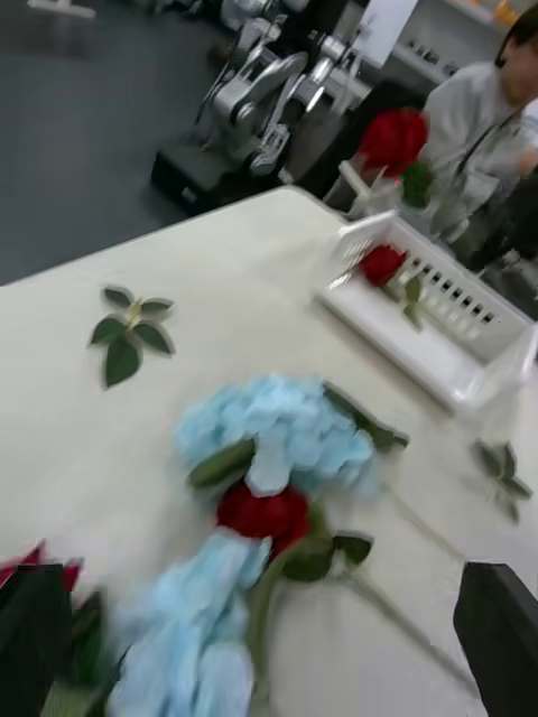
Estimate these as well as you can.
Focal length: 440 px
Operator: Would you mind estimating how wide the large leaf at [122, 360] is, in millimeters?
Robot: Around 39 mm
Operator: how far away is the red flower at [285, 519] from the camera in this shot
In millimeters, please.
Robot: Around 384 mm
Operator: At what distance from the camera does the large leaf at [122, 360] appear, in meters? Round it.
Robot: Around 0.50 m
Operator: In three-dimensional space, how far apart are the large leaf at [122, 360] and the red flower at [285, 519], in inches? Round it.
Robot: Around 10 in
